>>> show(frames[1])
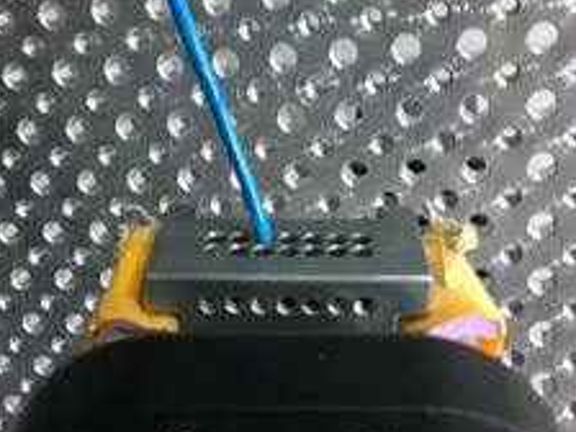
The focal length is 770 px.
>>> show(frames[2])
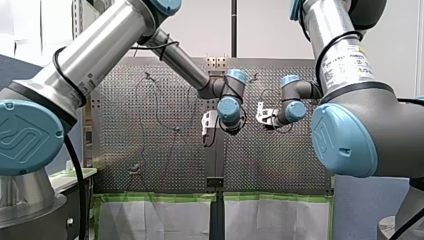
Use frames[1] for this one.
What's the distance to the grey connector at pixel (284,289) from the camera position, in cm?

11.4

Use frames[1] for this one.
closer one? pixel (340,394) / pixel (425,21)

pixel (340,394)

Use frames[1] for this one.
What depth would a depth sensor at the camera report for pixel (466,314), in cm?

11.6

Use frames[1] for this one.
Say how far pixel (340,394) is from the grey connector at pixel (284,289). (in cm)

3.6

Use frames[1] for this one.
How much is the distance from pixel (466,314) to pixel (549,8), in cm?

14.3

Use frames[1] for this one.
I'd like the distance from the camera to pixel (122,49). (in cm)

26.4

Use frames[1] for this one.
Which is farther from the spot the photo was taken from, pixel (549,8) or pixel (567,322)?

pixel (567,322)

